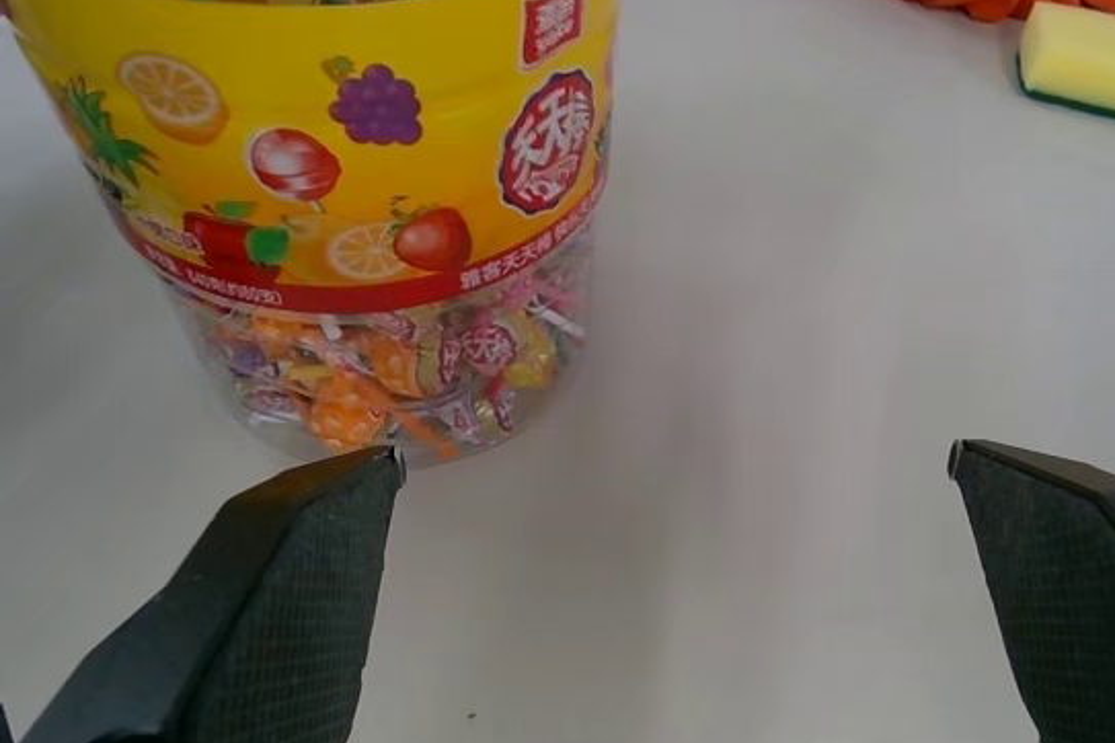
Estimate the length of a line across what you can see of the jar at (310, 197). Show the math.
Actual span: about 12.1 cm
Opposite edges: (101, 197), (600, 197)
Span in the image = 600 - 101 = 499 px
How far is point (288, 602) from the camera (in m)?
0.069
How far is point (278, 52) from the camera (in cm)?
14.5
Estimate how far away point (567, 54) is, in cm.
17.6
